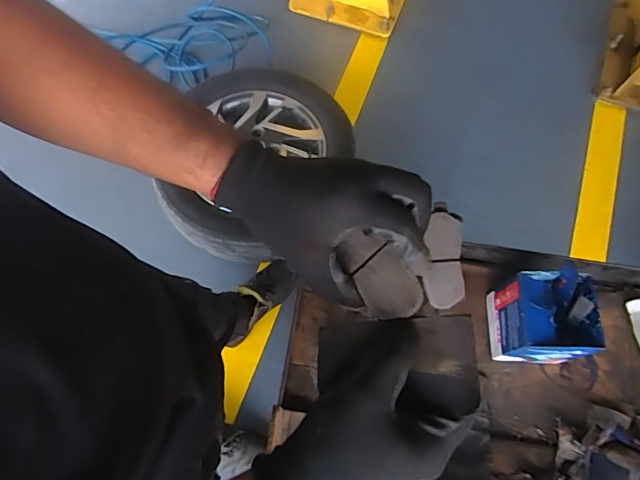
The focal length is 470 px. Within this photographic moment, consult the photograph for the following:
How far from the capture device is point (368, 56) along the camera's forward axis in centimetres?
186.4

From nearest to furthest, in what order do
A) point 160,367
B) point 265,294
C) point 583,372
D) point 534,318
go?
point 160,367, point 534,318, point 583,372, point 265,294

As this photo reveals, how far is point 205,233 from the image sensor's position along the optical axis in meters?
1.274

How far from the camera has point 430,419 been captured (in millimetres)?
309

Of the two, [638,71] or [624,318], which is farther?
[638,71]

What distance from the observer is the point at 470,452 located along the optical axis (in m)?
0.478

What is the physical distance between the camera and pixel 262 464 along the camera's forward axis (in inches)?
12.32

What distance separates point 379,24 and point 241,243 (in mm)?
1114

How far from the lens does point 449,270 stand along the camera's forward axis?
0.526 metres

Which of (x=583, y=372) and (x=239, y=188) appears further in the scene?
(x=583, y=372)

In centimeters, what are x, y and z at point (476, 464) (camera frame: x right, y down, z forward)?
(15.7, 22.5, 47.2)

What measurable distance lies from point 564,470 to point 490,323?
0.159 m

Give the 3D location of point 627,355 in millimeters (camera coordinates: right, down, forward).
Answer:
(354, 133, 542)

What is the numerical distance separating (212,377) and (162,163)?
11.29 inches

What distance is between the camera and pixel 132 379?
34.4cm

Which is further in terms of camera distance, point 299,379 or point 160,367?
point 299,379

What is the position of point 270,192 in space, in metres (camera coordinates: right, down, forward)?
(-0.035, -0.034, 0.331)

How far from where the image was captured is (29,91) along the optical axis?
1.030 feet

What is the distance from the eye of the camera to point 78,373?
285 millimetres

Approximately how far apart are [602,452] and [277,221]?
1.376ft

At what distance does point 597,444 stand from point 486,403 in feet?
0.375

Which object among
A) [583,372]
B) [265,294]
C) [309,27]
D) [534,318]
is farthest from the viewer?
[309,27]

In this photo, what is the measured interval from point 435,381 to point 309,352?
0.685 ft
